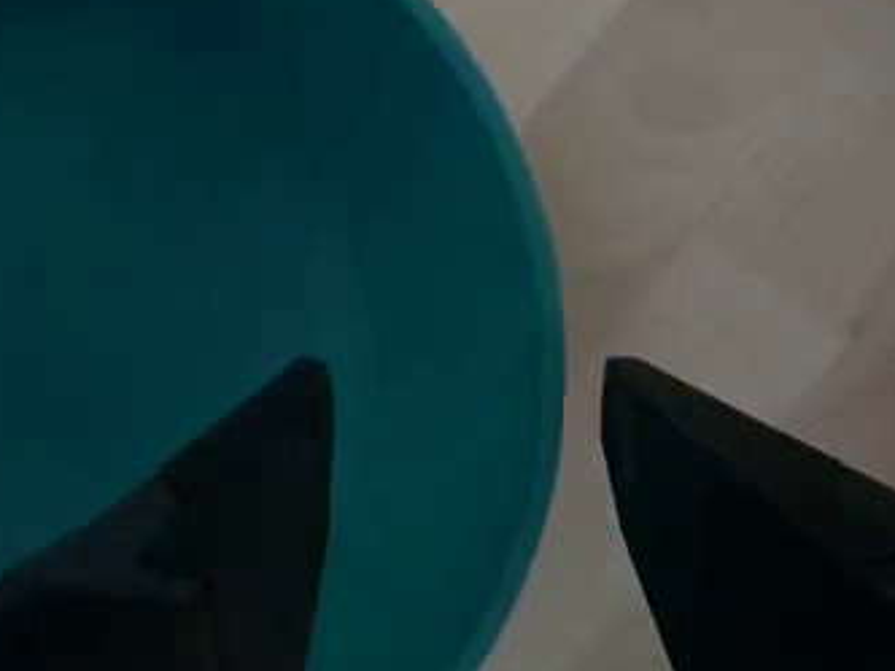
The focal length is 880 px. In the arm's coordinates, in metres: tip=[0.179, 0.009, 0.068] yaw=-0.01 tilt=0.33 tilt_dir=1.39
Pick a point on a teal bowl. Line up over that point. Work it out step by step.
Teal bowl: pixel (22, 141)
Going straight down, the gripper lands at: (451, 359)
Gap right in the picture ≈ -0.078 m
Gap up in the picture ≈ 0.037 m
Picture right, in the arm's axes = (cos(yaw), sin(yaw)) = (cos(-0.01), sin(-0.01)) = (1.000, -0.010)
Picture up, in the arm's axes = (-sin(yaw), cos(yaw)) = (0.010, 1.000)
Move = gap right · picture right + gap up · picture up = -0.078 · (1.000, -0.010) + 0.037 · (0.010, 1.000) = (-0.078, 0.038) m
New position = tip + move = (0.179, 0.009) + (-0.078, 0.038) = (0.101, 0.047) m
Distance to move = √((-0.078)² + 0.038²) = 0.087 m
Lined up before the move (within 0.02 m)? 0.087 ≥ 0.02, so no
